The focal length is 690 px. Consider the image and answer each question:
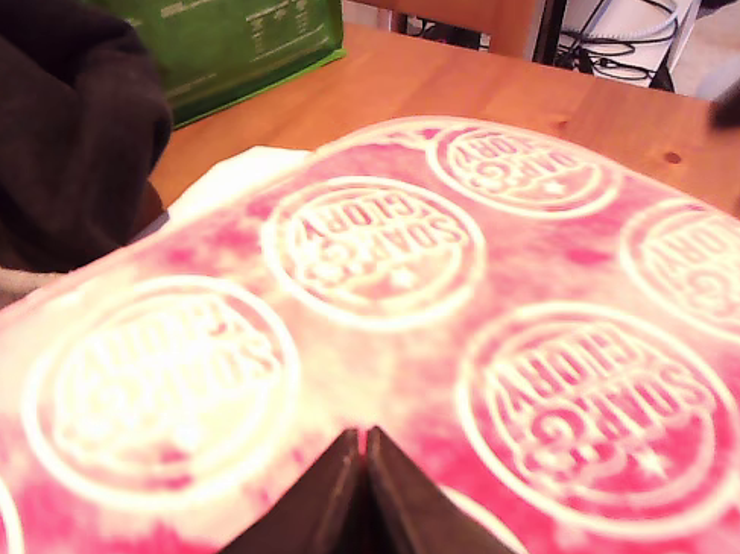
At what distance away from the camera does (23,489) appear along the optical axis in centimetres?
11.8

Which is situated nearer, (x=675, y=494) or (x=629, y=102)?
(x=675, y=494)

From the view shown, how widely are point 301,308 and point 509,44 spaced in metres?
0.45

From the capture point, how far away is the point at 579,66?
1170 millimetres

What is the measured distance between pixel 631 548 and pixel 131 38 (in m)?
0.29

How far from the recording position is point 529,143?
21.7 centimetres

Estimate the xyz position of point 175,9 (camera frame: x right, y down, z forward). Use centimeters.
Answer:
(-10.2, -14.0, 36.2)

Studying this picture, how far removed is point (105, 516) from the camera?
11.5 cm

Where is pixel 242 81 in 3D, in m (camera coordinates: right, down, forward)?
(-0.078, -0.119, 0.420)

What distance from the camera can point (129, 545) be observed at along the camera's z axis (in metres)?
0.11

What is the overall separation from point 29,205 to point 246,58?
0.19m

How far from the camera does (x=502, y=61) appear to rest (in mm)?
464

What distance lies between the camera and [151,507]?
11.7 cm

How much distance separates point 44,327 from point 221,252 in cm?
4.3

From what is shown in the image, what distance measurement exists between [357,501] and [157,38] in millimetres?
319

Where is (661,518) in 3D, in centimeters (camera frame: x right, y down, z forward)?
(5.2, 4.3, 12.4)

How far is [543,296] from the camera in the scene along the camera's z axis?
0.17 meters

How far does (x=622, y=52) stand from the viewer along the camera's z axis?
1218 millimetres

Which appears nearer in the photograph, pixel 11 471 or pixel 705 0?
pixel 11 471

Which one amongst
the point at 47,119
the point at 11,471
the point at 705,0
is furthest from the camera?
the point at 705,0

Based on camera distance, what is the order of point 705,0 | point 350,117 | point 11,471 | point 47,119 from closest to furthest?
point 11,471
point 47,119
point 350,117
point 705,0

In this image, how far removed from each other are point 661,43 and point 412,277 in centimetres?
127.2

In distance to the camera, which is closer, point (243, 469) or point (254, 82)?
point (243, 469)
